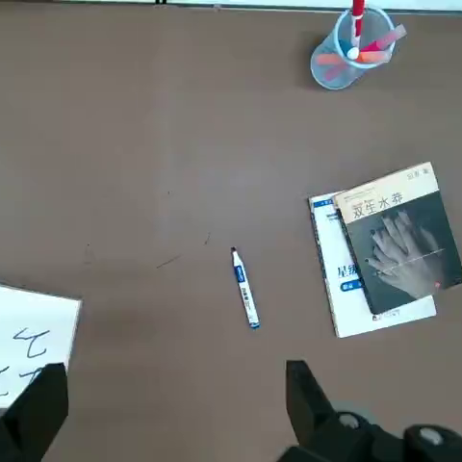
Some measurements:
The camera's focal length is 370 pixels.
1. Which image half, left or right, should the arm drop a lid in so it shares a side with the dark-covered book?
right
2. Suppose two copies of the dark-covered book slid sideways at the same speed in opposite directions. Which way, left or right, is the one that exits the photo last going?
left
